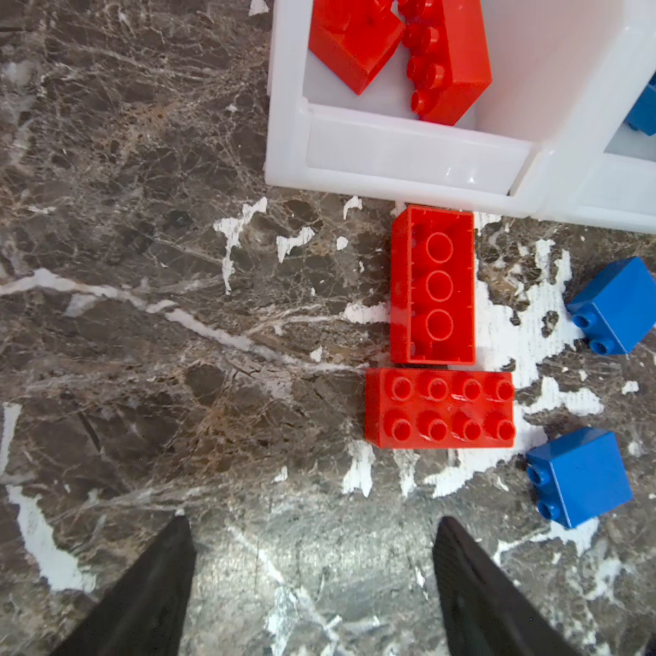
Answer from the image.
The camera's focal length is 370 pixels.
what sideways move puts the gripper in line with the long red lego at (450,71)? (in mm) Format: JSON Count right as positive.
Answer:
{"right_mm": 62}
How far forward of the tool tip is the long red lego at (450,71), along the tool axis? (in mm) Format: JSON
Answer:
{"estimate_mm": 127}
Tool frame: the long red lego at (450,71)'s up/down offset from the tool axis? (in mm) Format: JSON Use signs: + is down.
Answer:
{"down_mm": -108}
